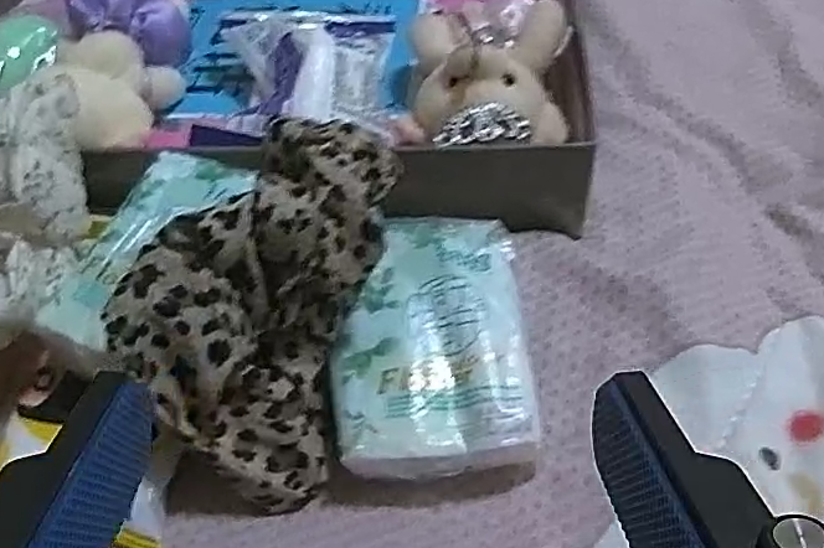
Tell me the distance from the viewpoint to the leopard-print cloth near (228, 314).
Approximately 18.6 centimetres.

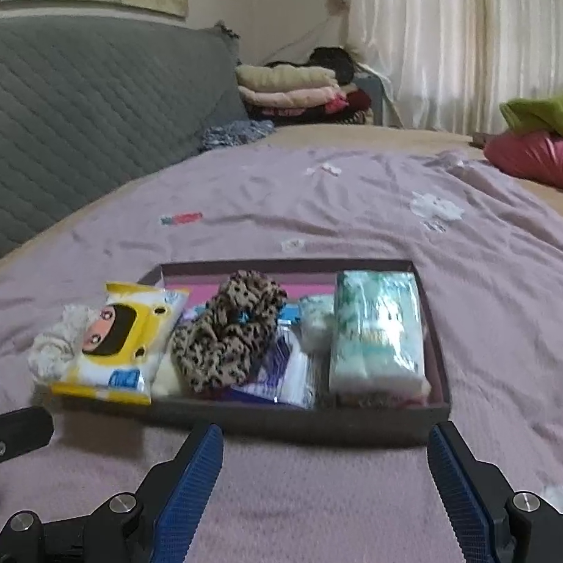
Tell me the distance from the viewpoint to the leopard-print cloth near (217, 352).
Approximately 23.7 centimetres.

